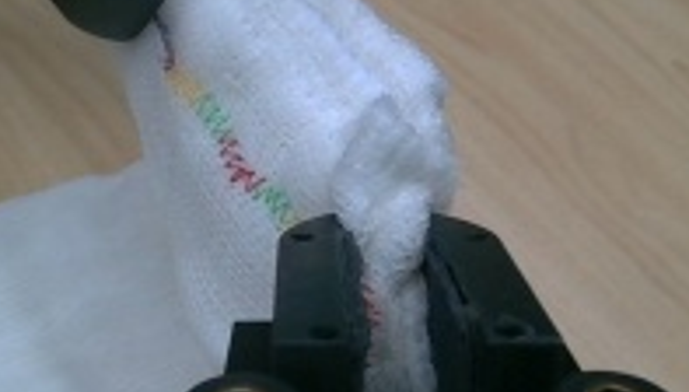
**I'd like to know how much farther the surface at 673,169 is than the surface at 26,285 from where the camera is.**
Around 5.6 centimetres.

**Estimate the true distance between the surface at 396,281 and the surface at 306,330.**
Around 2.6 centimetres.

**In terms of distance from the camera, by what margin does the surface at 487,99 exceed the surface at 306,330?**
Around 19.7 centimetres.

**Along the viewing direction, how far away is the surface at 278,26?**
Around 12.0 centimetres.

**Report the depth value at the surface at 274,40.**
Around 11.8 centimetres.

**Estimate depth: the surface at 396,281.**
Around 9.7 centimetres.

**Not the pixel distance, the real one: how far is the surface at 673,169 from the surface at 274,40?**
Around 18.6 centimetres.

